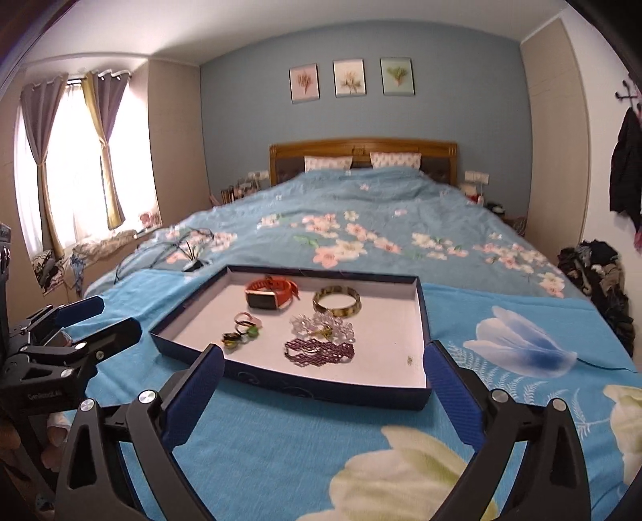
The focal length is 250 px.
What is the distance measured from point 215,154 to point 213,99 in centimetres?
71.7

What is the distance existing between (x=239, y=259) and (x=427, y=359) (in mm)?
567

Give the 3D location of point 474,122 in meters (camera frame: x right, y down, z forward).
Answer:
(1.383, -1.409, 1.592)

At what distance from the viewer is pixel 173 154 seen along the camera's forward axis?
6.631 ft

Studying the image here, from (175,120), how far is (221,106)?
0.553 meters

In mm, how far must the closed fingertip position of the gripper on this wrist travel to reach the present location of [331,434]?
91

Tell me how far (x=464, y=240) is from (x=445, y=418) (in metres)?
0.774

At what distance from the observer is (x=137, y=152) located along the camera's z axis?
1718 mm

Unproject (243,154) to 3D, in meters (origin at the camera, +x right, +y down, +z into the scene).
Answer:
(-0.866, -1.346, 2.367)

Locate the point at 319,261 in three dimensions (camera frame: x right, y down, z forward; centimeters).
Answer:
(-0.6, -3.6, 56.7)

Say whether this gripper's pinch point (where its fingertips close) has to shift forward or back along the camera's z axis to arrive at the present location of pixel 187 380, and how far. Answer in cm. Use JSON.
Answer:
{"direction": "back", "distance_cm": 5.4}

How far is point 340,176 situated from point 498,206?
1558mm

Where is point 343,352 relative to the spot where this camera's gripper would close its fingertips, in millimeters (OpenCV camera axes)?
(20, 39, 112)

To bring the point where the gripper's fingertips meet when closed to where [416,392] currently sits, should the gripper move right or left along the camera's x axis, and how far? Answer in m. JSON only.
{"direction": "right", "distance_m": 0.069}

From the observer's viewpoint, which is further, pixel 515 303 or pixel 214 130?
pixel 214 130

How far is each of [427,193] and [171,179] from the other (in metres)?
2.427

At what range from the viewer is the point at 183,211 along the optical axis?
2.338m

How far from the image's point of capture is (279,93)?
1952 millimetres

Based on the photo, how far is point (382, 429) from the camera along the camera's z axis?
6.36 inches

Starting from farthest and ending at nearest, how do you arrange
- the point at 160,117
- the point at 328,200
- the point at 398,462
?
the point at 160,117, the point at 328,200, the point at 398,462

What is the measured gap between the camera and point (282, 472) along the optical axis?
0.437 feet

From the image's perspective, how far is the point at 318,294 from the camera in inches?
13.00

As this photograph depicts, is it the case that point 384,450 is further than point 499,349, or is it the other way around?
point 499,349

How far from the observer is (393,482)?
0.392ft

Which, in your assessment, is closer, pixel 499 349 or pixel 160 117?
pixel 499 349

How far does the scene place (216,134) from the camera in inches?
91.28

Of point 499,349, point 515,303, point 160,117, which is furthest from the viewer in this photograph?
point 160,117
